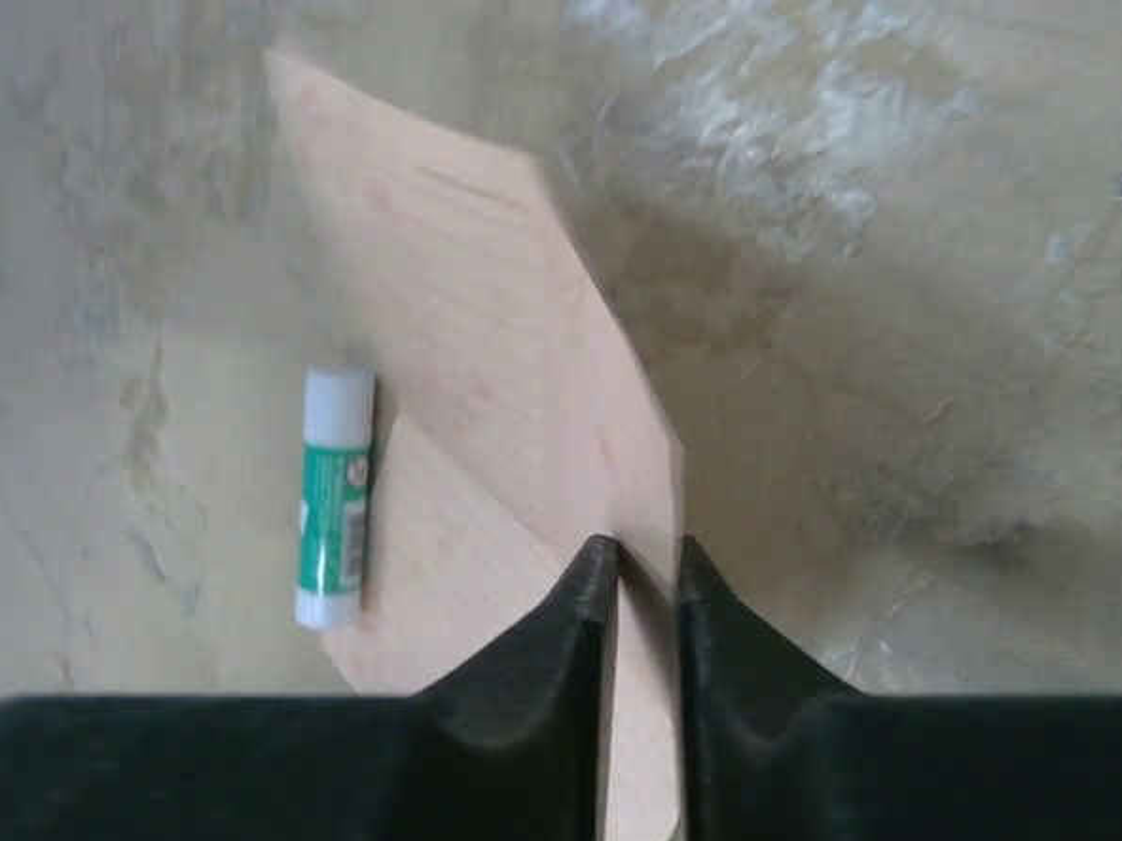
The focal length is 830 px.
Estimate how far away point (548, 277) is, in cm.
19.9
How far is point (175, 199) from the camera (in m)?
0.323
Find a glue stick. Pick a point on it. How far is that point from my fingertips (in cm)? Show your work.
Where the fingertips would meet: pixel (639, 611), depth ~ 14.8 cm
Glue stick: pixel (336, 474), depth ~ 24.7 cm
Forward = object depth - fingertip depth = 24.7 - 14.8 = 9.9 cm
Right of the fingertips ~ -9.2 cm
Down from the fingertips ~ -2.4 cm
Distance = sqrt(forward**2 + right**2 + down**2) = sqrt(9.9**2 + (-9.2)**2 + (-2.4)**2) = 13.7 cm
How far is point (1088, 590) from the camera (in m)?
0.143
